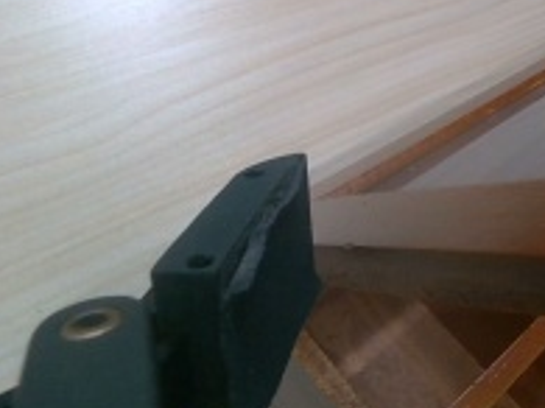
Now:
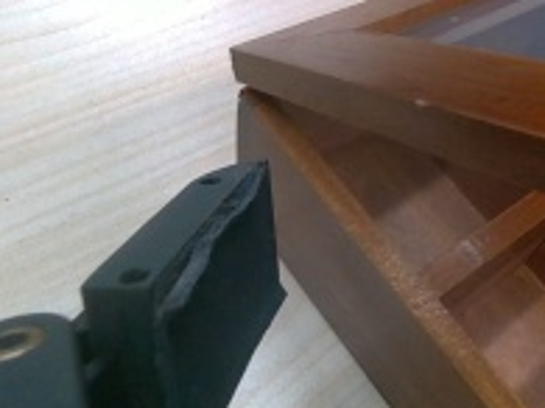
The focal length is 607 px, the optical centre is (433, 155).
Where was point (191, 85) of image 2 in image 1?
[202, 194]
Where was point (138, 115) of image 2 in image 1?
[154, 226]
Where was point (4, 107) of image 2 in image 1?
[35, 224]
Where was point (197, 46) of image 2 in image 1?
[204, 158]
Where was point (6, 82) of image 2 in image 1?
[37, 201]
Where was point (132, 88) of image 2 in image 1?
[148, 200]
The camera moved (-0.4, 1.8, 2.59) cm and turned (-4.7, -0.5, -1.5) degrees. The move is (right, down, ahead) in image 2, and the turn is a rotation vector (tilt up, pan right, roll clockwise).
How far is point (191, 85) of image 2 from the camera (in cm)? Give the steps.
Same point in image 1: (202, 194)
Lens distortion: small
With the camera's turn undone = (202, 194) rotated by (4.7, 0.5, 1.5) degrees = (208, 138)
Parallax in y = 138 - 85 = 53 px
Pixels from centre = 138 - 155 = -17 px
Depth = (focal length * move down - pixels from centre * move ahead) / parallax = (607 * 1.8 - (-17) * 2.59) / 53 = (1092.6 - (-44.03)) / 53 = 1136.63 / 53 = 21.4 cm
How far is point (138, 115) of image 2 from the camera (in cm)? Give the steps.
Same point in image 1: (154, 226)
Lens distortion: small
With the camera's turn undone = (154, 226) rotated by (4.7, 0.5, 1.5) degrees = (161, 169)
Parallax in y = 169 - 115 = 54 px
Pixels from centre = 169 - 155 = 14 px
Depth = (focal length * move down - pixels from centre * move ahead) / parallax = (607 * 1.8 - 14 * 2.59) / 54 = (1092.6 - 36.26) / 54 = 1056.34 / 54 = 19.6 cm
